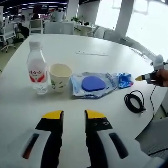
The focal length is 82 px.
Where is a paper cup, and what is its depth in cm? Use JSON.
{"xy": [59, 77], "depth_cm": 22.7}
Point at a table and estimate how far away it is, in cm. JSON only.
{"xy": [64, 106], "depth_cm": 24.0}
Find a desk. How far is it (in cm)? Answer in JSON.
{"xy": [75, 110], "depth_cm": 23.6}
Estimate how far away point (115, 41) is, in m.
2.01
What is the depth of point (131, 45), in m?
2.02
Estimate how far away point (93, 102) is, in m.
0.27
